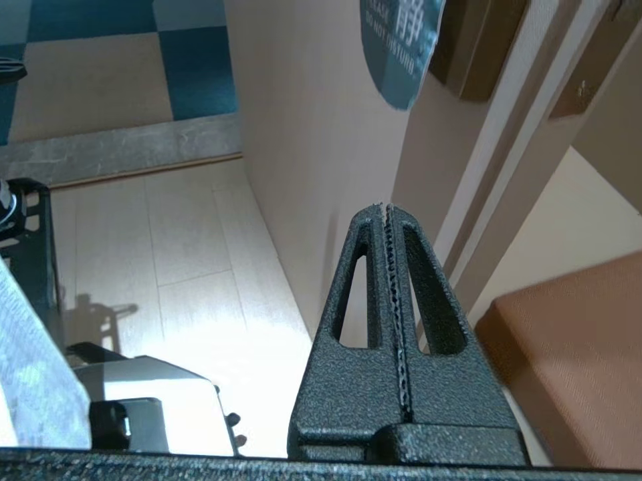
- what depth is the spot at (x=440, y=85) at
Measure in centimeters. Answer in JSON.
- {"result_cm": 28.8}
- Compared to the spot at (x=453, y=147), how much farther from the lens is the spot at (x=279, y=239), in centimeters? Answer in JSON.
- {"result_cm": 82.8}
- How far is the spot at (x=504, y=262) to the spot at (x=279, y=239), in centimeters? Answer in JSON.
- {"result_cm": 59.4}
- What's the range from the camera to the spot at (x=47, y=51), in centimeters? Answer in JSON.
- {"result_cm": 180.1}
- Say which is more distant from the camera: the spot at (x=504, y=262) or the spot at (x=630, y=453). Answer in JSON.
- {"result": "spot at (x=504, y=262)"}
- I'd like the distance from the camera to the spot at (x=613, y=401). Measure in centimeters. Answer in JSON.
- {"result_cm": 47.0}
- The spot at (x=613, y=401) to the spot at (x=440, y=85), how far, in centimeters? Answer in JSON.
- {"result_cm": 42.1}
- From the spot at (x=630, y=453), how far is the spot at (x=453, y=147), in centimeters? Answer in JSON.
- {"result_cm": 40.0}
